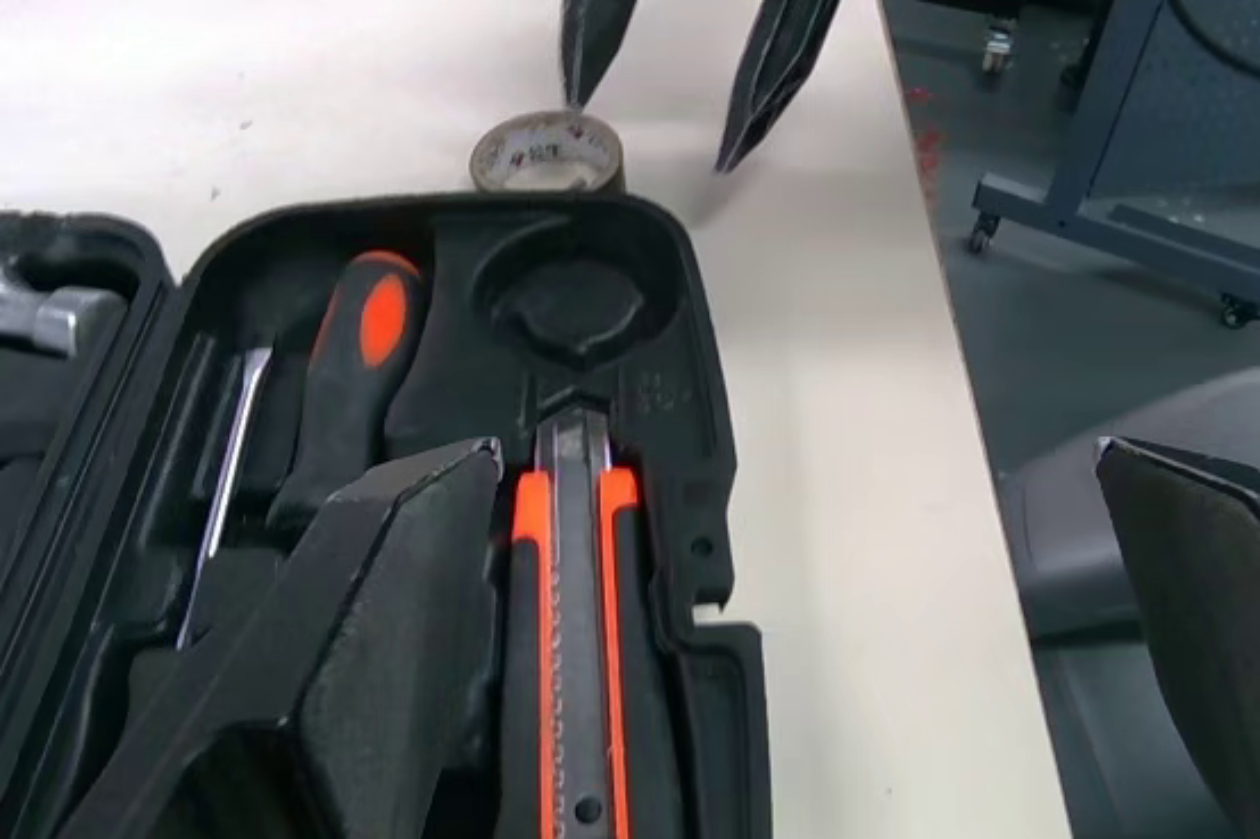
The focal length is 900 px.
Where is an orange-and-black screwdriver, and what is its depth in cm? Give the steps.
Position in the image: (367, 342)
Edge pixels: (306, 380), (385, 408)
Size in pixels = √((385 − 306)² + (408 − 380)²) = 84 px
Physical size ≈ 2.1 cm
Distance = focal length × physical size ÷ size in pixels = 900 × 2.1 ÷ 84 = 22.5 cm
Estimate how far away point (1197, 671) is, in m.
0.084
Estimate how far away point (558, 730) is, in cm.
17.4
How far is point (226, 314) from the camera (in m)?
0.243
